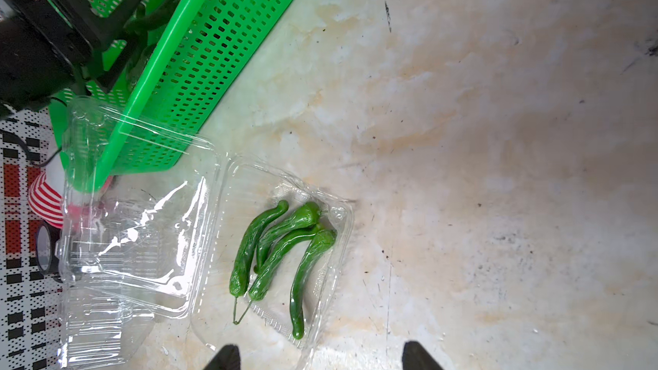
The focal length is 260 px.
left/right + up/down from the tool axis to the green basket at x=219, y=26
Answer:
3.4 inches to the left / 5.1 inches up
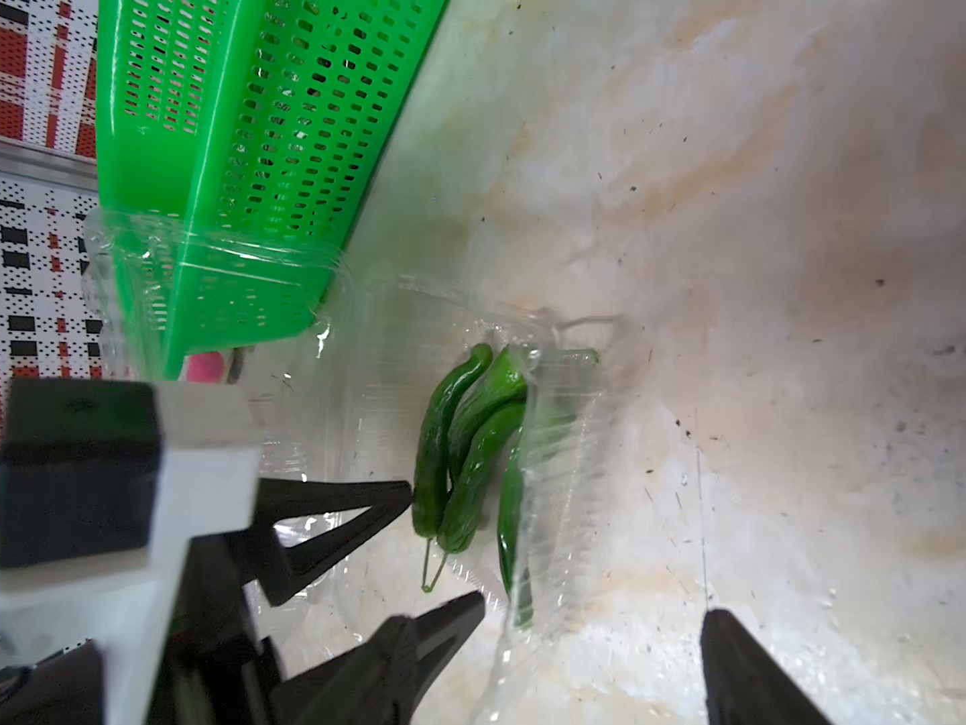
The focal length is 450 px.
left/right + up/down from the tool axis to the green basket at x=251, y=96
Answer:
5.4 inches to the left / 4.3 inches up
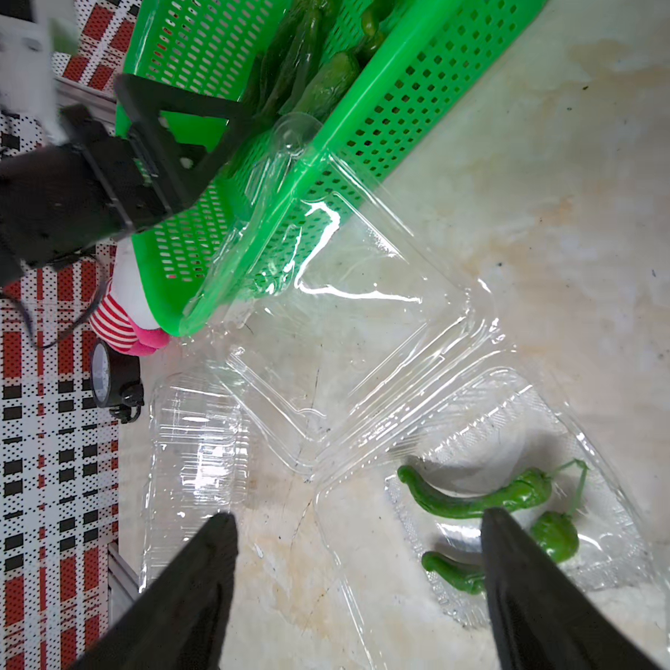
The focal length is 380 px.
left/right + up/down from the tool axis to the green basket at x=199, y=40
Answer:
5.6 inches to the left / 6.1 inches up
